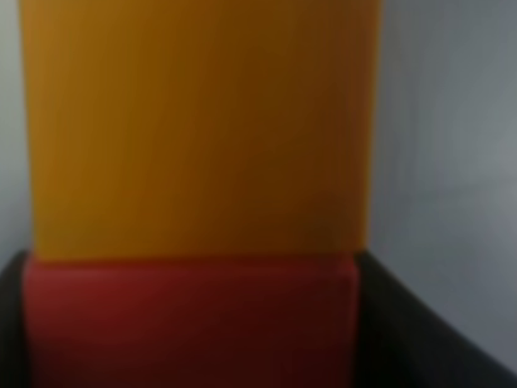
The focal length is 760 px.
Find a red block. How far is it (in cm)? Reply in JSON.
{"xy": [211, 325], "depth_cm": 10.0}
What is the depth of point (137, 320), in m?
0.100
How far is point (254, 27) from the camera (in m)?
0.092
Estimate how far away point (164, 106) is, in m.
0.094
